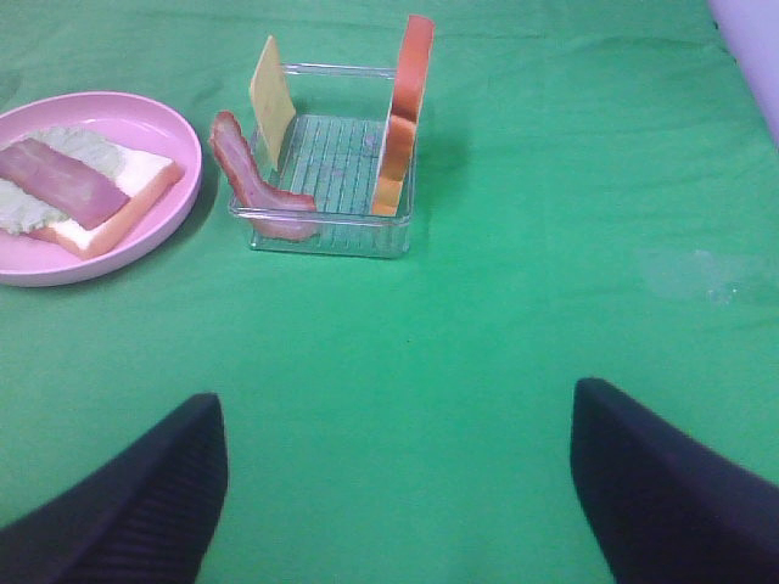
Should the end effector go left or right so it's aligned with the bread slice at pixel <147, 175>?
Left
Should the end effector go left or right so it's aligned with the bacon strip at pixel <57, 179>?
Left
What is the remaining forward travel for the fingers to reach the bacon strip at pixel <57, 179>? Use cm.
Around 37.0 cm
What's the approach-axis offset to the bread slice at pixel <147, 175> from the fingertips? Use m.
Around 0.382 m
